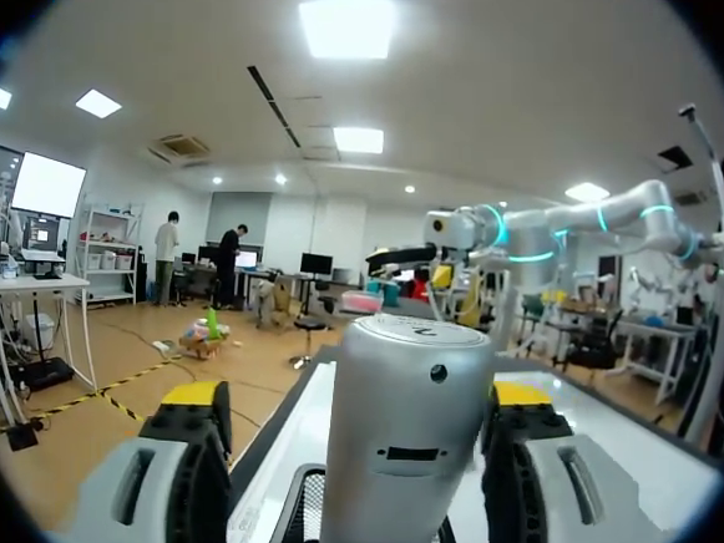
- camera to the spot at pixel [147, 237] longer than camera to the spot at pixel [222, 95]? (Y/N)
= Y.
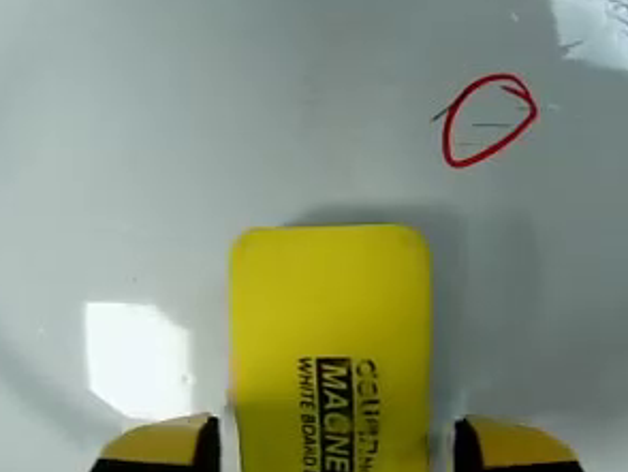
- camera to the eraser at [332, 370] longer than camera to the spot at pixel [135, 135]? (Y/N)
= N.
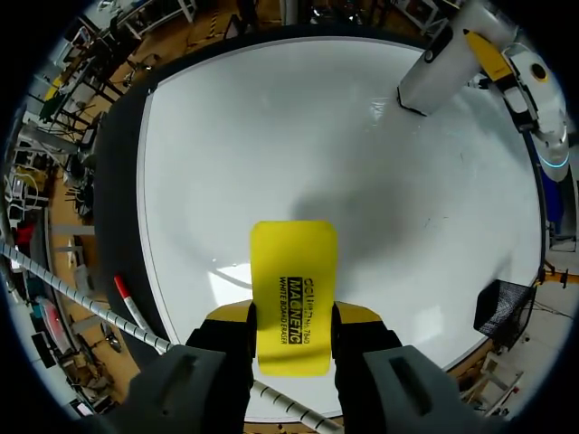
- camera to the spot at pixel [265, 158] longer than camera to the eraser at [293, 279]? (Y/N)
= Y.
